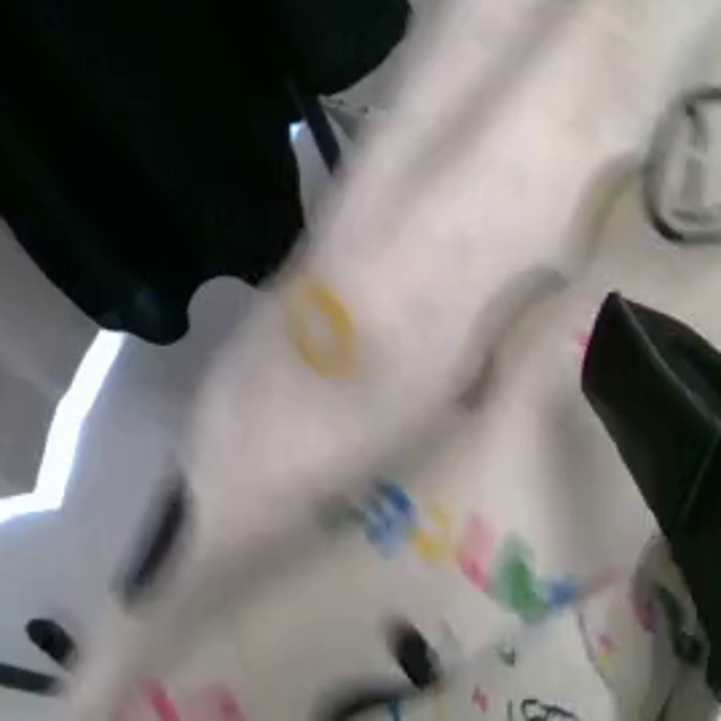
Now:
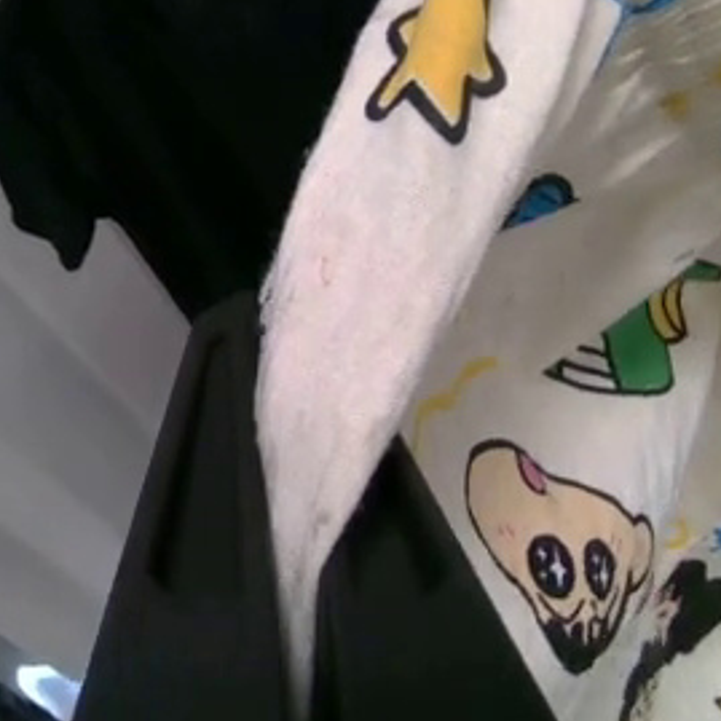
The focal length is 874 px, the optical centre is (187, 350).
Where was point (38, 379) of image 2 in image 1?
out of view
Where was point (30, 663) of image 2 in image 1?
out of view
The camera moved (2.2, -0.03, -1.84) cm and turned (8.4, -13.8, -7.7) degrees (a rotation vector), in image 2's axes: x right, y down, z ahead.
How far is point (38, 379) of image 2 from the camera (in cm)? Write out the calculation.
Match in image 1: out of view, so can't triangulate
Depth ≈ 109.7 cm
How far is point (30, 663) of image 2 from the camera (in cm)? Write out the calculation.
Match in image 1: out of view, so can't triangulate
Depth ≈ 126.7 cm
